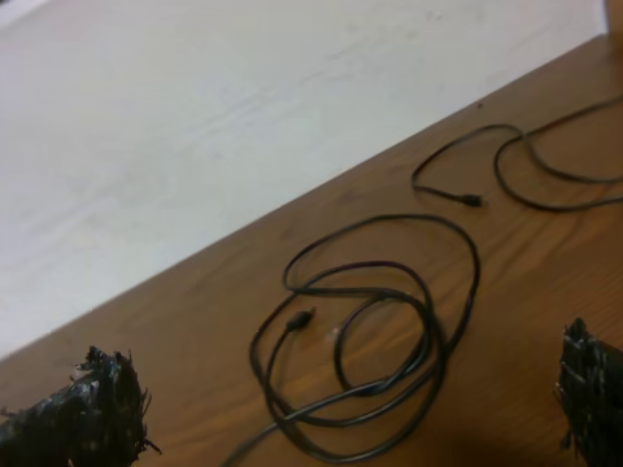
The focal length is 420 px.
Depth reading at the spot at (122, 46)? I'd estimate 52 centimetres.
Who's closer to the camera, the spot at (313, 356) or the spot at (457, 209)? The spot at (313, 356) sits closer.
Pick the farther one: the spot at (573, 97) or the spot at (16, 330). The spot at (16, 330), it's more distant.
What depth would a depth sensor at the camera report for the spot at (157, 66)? 53 centimetres, roughly.
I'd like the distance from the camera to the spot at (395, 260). The depth is 40 centimetres.
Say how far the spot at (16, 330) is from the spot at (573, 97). It's about 83 centimetres.
